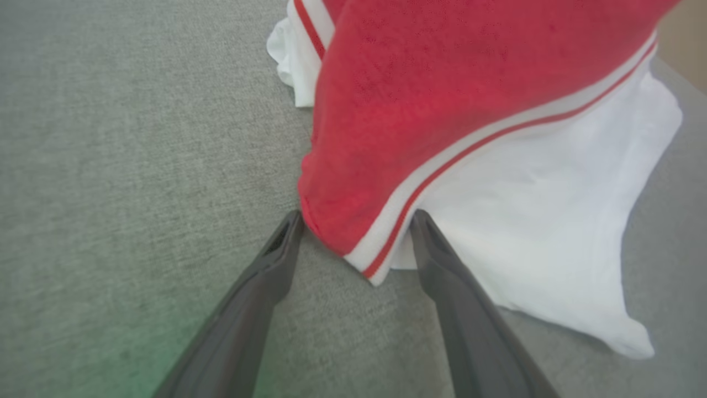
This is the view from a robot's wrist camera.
[request] distance camera the point at (320, 300)
[reply] 0.087 meters
[request] What's the distance between the point at (643, 299) and the point at (56, 178)?
[reply] 0.240 meters
[request] From this vantage point, how far off is the point at (247, 20)?
[reply] 0.128 meters
[request] Camera distance of the point at (70, 119)?
[reply] 0.091 meters
[request] what depth is the point at (243, 53) at
[reply] 0.118 meters
[request] Identify the one closer to the camera: the point at (643, 299) or the point at (56, 178).
[reply] the point at (56, 178)
